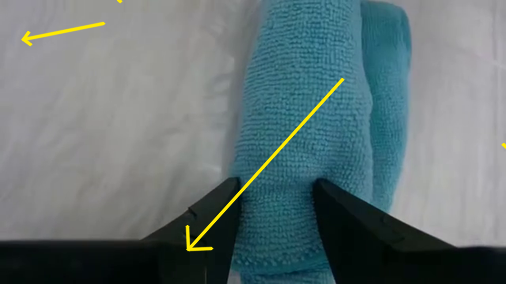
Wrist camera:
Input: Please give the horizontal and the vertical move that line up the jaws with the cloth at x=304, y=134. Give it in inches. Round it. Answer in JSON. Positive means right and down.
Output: {"right_in": 0, "down_in": -1}
